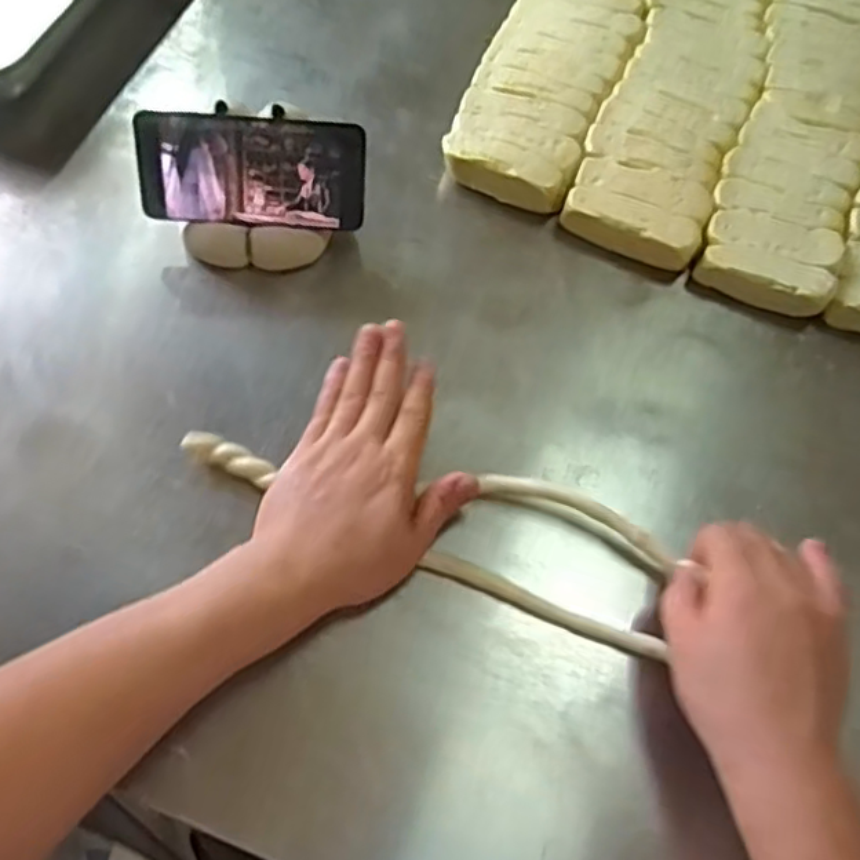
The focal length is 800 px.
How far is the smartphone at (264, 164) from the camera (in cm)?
58.1
